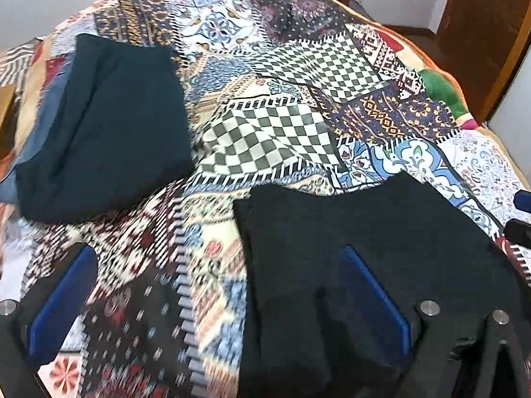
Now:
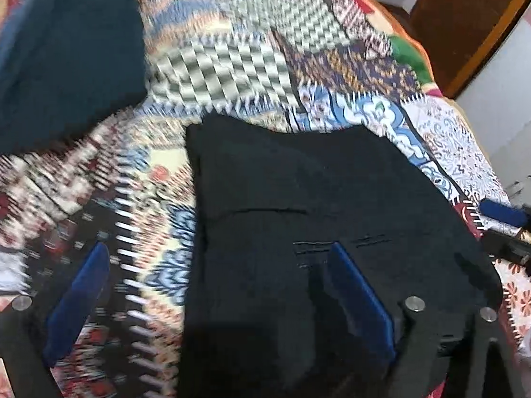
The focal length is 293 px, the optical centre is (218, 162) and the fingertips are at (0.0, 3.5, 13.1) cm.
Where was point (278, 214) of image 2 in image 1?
[326, 278]
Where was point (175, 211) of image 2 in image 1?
[228, 285]
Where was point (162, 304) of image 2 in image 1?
[220, 369]
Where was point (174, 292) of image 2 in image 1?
[230, 357]
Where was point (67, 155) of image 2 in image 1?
[123, 227]
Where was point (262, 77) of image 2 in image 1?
[303, 138]
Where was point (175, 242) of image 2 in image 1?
[230, 315]
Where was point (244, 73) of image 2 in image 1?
[285, 136]
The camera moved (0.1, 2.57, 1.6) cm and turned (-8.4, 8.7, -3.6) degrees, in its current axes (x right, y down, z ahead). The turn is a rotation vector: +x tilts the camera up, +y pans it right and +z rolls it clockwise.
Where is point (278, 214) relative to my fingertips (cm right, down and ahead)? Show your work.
Same point in image 1: (326, 278)
Lens distortion: too large to triangulate
Depth by eye ≈ 15.7 cm
Right of the camera = (x - centre x) · depth / focal length = (278 - 218) · 15.7 / 293 = 3.2 cm
Down from the camera = (y - centre y) · depth / focal length = (214 - 162) · 15.7 / 293 = 2.8 cm
Offset = (right, down, depth) - fingertips = (3.2, 2.8, 15.7) - (0.0, 3.5, 13.1) = (3.2, -0.7, 2.6) cm
Would closing now pinch that exact spot? no
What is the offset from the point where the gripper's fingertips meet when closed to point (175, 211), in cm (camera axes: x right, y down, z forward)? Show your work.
Same point in image 1: (228, 285)
Lens distortion: too large to triangulate
Depth by eye ≈ 19.4 cm
Right of the camera = (x - centre x) · depth / focal length = (175 - 218) · 19.4 / 293 = -2.8 cm
Down from the camera = (y - centre y) · depth / focal length = (211 - 162) · 19.4 / 293 = 3.2 cm
Offset = (right, down, depth) - fingertips = (-2.8, 3.2, 19.4) - (0.0, 3.5, 13.1) = (-2.8, -0.3, 6.3) cm
Would closing now pinch that exact spot? no
